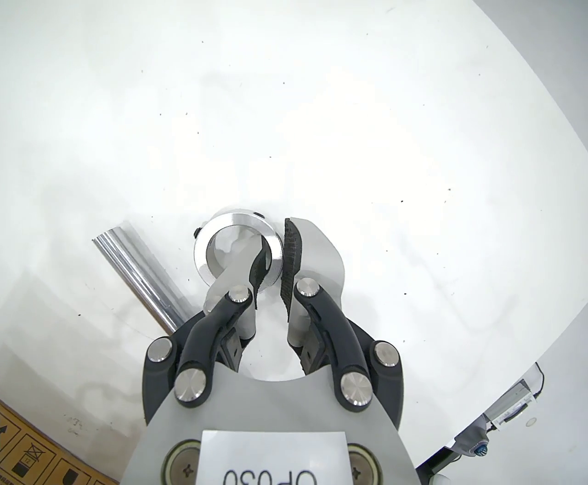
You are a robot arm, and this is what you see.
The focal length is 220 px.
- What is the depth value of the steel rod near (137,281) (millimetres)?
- 121 millimetres
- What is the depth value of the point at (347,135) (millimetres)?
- 119 millimetres
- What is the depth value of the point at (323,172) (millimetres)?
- 123 millimetres
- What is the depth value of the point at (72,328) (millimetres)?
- 140 millimetres
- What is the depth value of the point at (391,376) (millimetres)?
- 63 millimetres
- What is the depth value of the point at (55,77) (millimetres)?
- 107 millimetres
